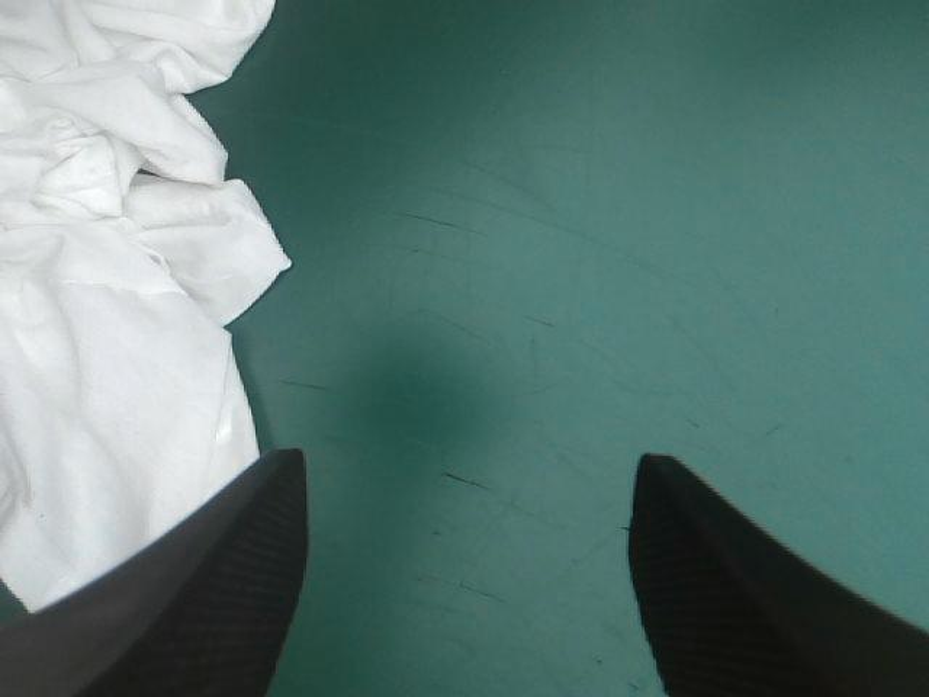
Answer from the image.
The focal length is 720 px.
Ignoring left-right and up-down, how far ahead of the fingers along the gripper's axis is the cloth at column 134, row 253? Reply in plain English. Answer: Looks like 168 millimetres.
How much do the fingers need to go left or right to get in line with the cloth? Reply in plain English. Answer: 130 millimetres to the left, more or less.
